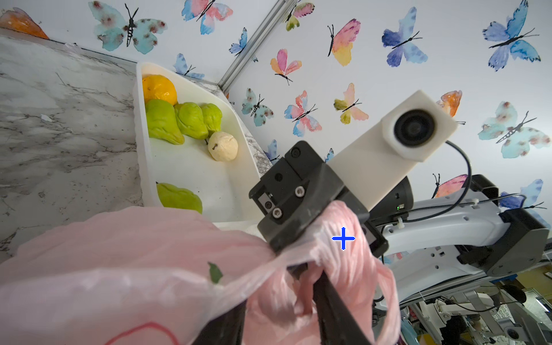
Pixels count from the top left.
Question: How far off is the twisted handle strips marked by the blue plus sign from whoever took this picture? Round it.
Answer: The depth is 3 inches.

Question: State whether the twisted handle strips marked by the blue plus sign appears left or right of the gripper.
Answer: Going by the photo, right.

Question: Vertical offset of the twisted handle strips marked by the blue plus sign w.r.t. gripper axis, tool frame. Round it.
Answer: Approximately 1 inch up.

